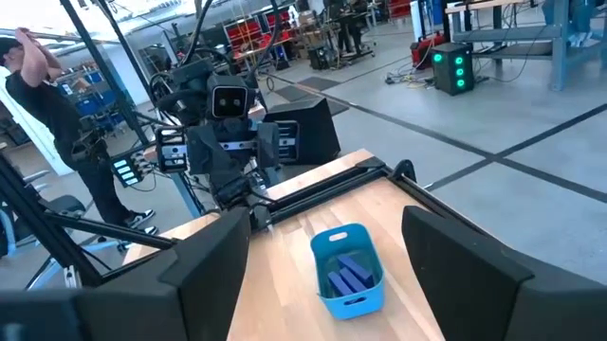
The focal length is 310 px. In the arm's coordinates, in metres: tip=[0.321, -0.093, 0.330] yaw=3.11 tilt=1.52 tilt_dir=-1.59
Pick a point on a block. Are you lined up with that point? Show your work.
Block: pixel (346, 261)
Spot straight below the gripper: below the picture
Offset right in the picture ~ -0.029 m
Offset up in the picture ~ 0.327 m
Picture right, in the arm's axes = (cos(yaw), sin(yaw)) = (cos(3.11), sin(3.11)) = (-1.000, 0.032)
Picture up, in the arm's axes = (-sin(yaw), cos(yaw)) = (-0.032, -1.000)
Move = offset right * picture right + offset up * picture up = -0.029 * (-1.000, 0.032) + 0.327 * (-0.032, -1.000) = (0.019, -0.328) m
Goal = tip + move = (0.321, -0.093) + (0.019, -0.328) = (0.340, -0.421) m
Distance to move = sqrt(0.019**2 + (-0.328)**2) = 0.329 m
Lined up (within 0.02 m)? 0.329 >= 0.02, so no
